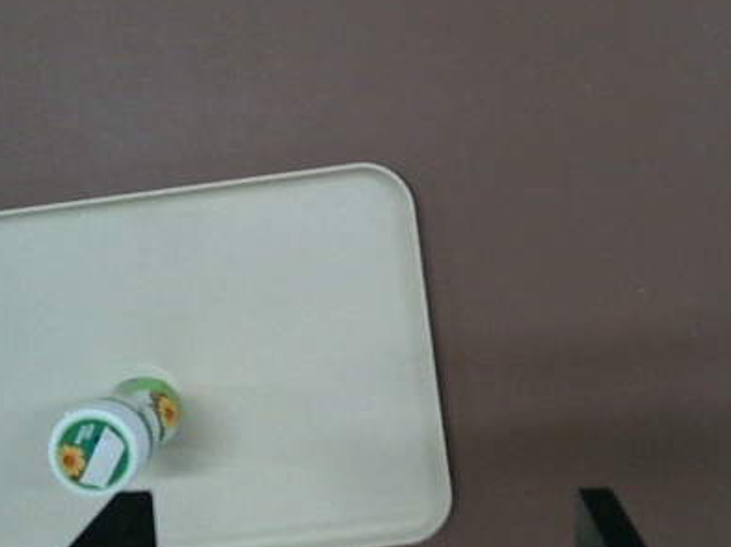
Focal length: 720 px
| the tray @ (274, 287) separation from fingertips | 35.9cm |
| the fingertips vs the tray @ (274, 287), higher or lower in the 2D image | lower |
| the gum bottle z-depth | 40.7cm |
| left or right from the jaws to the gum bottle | left |
